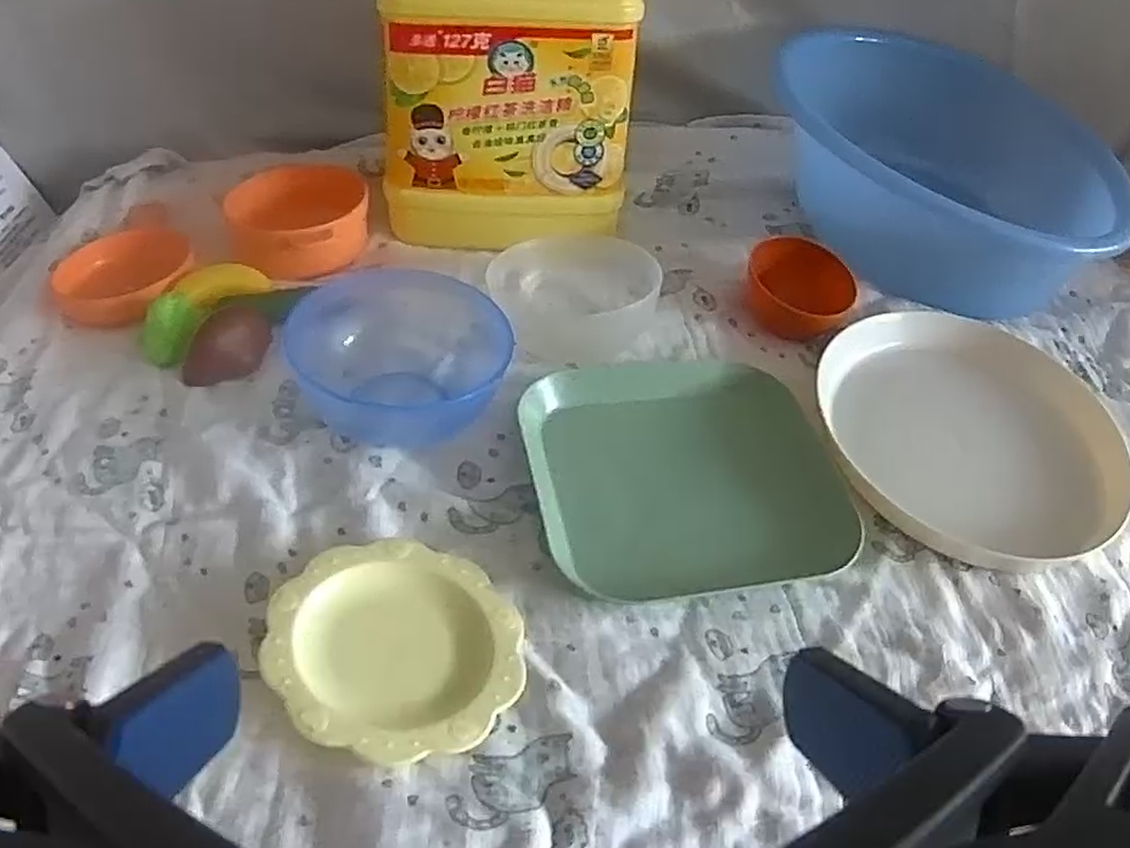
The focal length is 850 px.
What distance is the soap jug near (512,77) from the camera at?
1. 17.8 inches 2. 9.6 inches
1

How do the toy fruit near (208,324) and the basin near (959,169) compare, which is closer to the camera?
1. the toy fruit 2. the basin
1

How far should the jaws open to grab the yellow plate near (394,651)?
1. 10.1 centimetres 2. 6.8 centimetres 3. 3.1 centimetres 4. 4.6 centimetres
1

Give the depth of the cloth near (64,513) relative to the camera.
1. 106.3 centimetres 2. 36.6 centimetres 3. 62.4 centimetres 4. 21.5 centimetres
2

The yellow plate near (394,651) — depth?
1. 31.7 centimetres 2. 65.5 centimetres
1

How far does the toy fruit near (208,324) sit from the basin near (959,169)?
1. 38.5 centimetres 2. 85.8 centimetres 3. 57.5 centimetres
3

